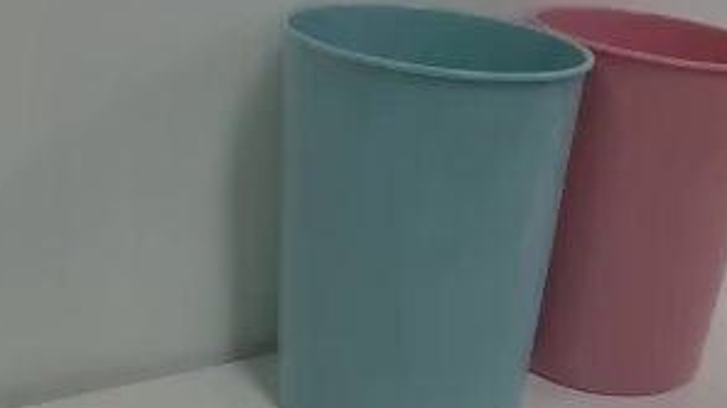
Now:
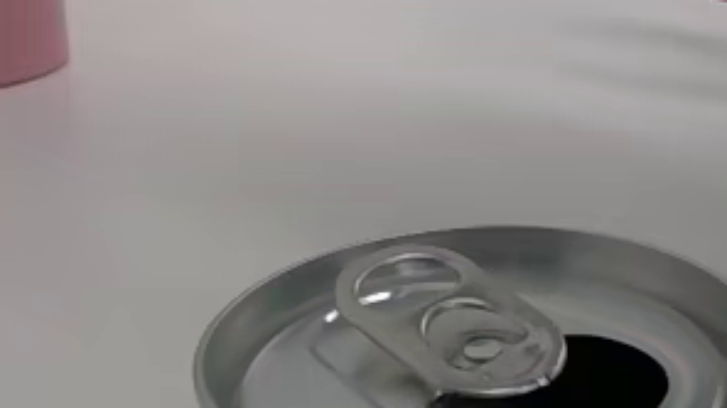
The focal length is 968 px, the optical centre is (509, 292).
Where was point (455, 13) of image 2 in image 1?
out of view
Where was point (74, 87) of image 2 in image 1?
[714, 399]
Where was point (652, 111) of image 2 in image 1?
out of view
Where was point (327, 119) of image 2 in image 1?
out of view
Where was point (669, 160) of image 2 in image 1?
out of view
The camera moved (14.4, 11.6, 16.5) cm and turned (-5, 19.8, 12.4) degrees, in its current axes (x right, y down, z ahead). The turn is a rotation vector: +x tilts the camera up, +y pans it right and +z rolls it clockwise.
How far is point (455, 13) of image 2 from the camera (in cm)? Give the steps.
Match in image 1: out of view, so can't triangulate
Depth ≈ 73.5 cm
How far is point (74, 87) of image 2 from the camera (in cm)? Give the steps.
Match in image 1: (714, 399)
Lens distortion: small
With the camera's turn undone = (714, 399) rotated by (5, -19.8, -12.4) degrees = (387, 303)
Parallax in x = 387 − 74 = 313 px
Pixels from centre = 387 − 509 = -122 px
Depth = (focal length × move right − pixels from centre × move ahead) / parallax = (968 × 14.4 − (-122) × 16.5) / 313 = (13939.2 − (-2013)) / 313 = 15952.2 / 313 = 51.0 cm
